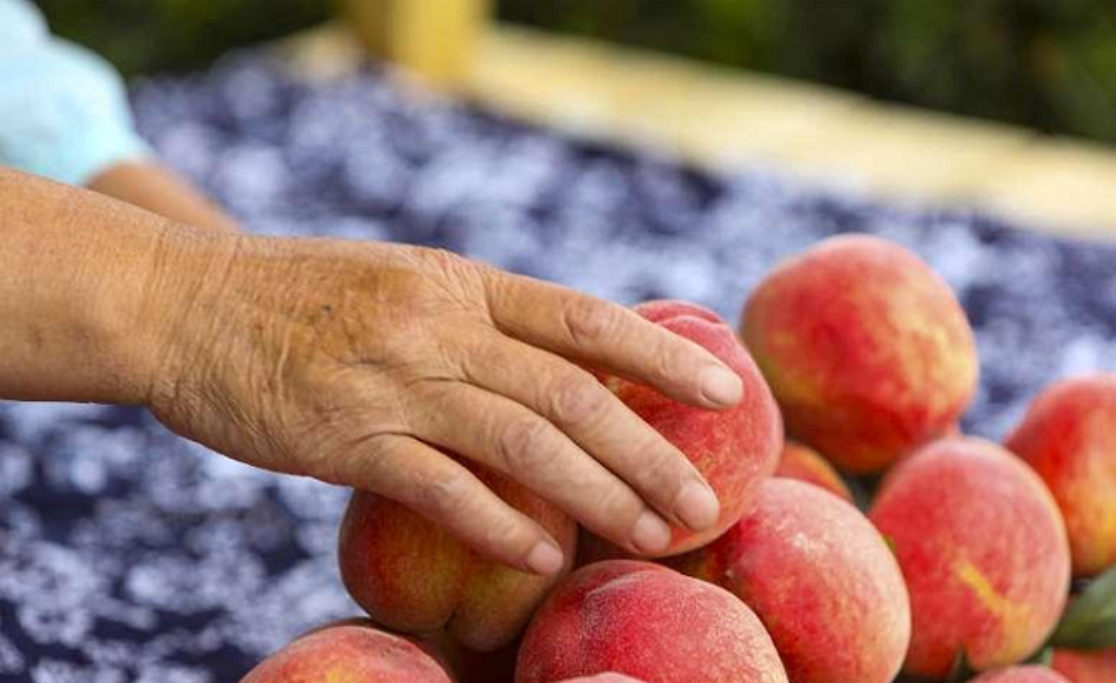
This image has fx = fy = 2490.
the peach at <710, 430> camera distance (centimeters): 78.4
